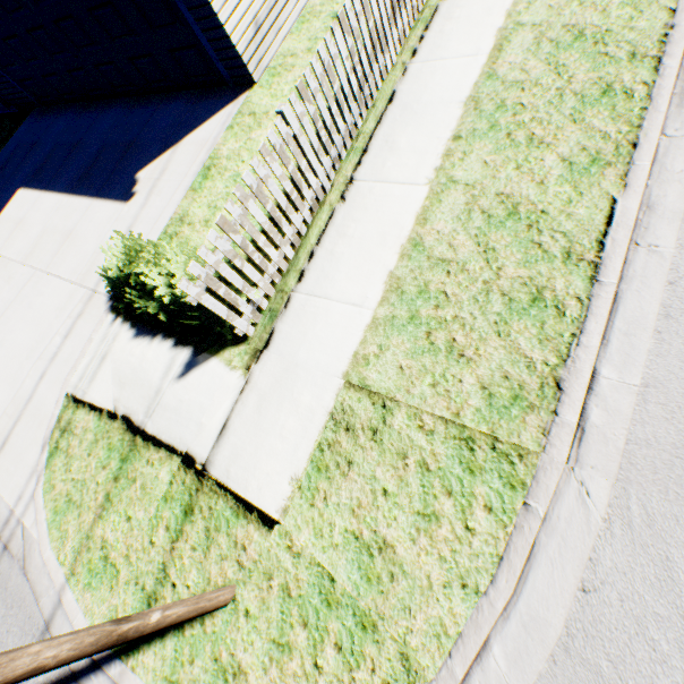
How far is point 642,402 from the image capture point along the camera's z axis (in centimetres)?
291

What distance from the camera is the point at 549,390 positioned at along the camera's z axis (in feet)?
10.1

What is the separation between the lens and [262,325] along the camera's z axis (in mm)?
4592

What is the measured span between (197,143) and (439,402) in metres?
6.95

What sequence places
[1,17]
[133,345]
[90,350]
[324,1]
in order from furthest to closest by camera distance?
[1,17], [324,1], [90,350], [133,345]

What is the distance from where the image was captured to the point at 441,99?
16.3 feet

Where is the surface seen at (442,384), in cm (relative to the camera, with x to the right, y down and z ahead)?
(96, 40, 345)

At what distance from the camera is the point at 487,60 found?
492cm

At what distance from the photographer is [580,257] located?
3.43m

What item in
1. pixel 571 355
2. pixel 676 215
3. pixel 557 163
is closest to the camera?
pixel 571 355

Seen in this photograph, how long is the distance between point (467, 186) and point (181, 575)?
525 centimetres

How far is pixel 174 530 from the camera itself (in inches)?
154

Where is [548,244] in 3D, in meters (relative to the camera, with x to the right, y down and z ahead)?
(2.05, -0.97, 3.60)

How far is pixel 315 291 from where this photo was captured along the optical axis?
4.49 meters

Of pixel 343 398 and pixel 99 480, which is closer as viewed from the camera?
pixel 343 398

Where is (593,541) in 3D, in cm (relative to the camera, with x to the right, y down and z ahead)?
(188, 149, 268)

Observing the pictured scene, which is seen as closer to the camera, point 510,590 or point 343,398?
point 510,590

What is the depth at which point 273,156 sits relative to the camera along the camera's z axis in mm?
4173

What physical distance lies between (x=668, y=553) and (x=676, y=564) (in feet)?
0.23

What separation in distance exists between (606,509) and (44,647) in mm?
3753

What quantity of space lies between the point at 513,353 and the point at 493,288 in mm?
725

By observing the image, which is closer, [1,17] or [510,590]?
[510,590]

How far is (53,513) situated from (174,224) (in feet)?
15.3
